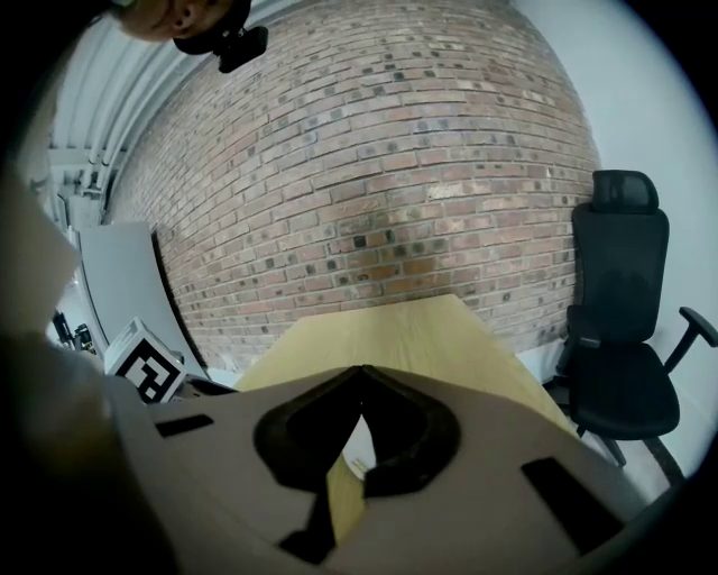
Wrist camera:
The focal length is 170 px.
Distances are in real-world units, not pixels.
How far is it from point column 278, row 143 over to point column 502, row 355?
roughly 91.6 centimetres
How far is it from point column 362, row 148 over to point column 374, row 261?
roughly 38.9 centimetres
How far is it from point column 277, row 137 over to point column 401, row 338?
roughly 81.7 centimetres
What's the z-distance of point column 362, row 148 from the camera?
roughly 47.9 centimetres
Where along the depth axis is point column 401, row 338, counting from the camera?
roughly 39.7 centimetres
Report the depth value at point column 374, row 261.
roughly 58.6 centimetres
